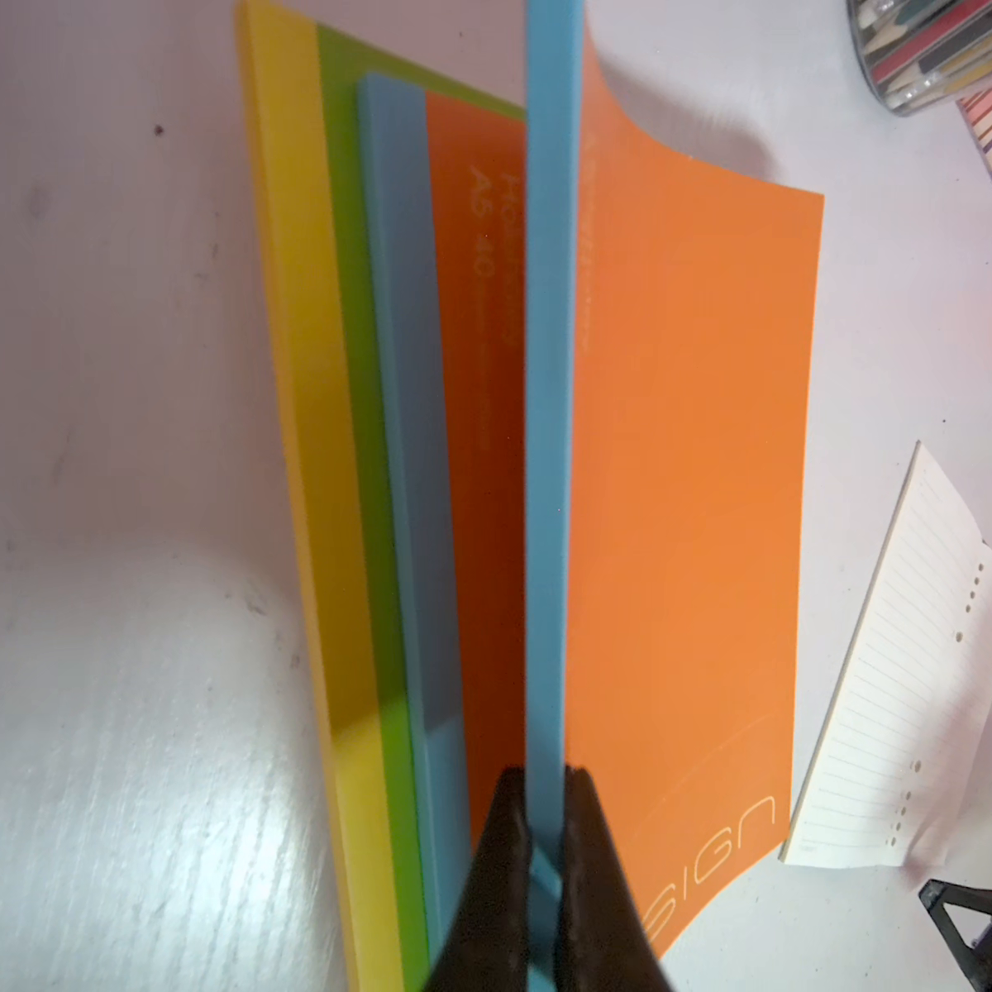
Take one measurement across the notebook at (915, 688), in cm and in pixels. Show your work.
Physical size ≈ 21.5 cm
Edge pixels: (859, 865), (971, 514)
Size in the image = √((971 - 859)² + (865 - 514)²) = 368 px
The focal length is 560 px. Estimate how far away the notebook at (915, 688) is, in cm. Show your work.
Distance from the camera = focal length · physical size / size in the image = 560 · 21.5 / 368 = 32.7 cm
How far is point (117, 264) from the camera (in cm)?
8.8
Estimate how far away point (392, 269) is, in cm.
8.5
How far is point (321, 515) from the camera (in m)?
0.088
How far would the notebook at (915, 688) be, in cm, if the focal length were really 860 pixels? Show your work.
Distance from the camera = focal length · physical size / size in the image = 860 · 21.5 / 368 = 50.2 cm
